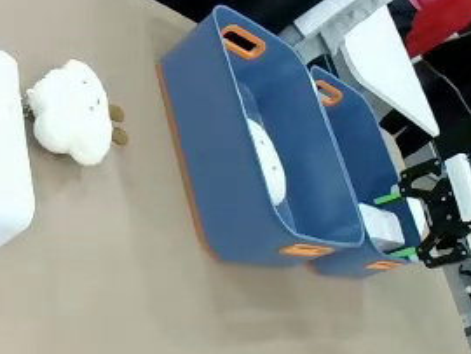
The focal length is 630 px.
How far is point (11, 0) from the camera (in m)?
0.534
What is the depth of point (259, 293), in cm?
68.2
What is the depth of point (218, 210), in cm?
61.8
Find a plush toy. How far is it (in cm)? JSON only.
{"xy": [74, 112], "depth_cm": 48.7}
